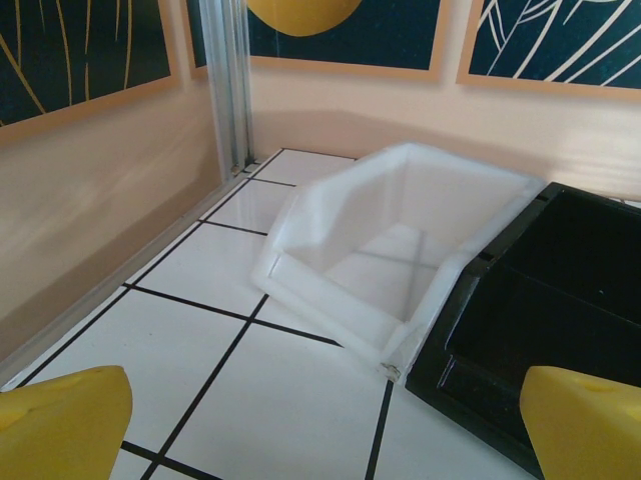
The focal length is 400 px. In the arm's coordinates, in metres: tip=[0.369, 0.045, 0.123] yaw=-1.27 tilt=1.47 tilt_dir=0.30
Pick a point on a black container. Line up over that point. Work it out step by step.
Black container: pixel (548, 295)
Where the gripper would land: below the image
Gap right in the image ≈ 0.174 m
Gap up in the image ≈ 0.168 m
Image right, in the arm's axes = (cos(yaw), sin(yaw)) = (cos(-1.27), sin(-1.27)) = (0.296, -0.955)
Image up, in the arm's axes = (-sin(yaw), cos(yaw)) = (0.955, 0.296)
Move = gap right × image right + gap up × image up = 0.174 × (0.296, -0.955) + 0.168 × (0.955, 0.296) = (0.212, -0.116) m
New position = tip + move = (0.369, 0.045) + (0.212, -0.116) = (0.581, -0.071) m
Length of the move = √(0.212² + (-0.116)²) = 0.242 m
Lined up before the move (within 0.02 m)? 0.242 ≥ 0.02, so no
